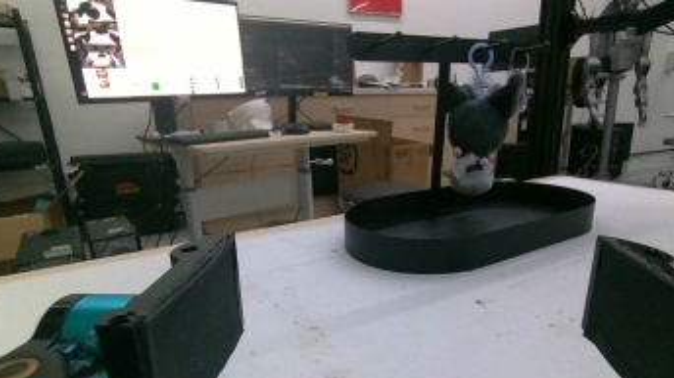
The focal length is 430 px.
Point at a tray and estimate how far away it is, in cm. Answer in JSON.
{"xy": [479, 236], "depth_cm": 36.6}
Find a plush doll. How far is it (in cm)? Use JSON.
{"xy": [479, 112], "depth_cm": 47.4}
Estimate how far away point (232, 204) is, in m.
1.587
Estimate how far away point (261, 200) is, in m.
1.638
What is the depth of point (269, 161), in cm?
160.7
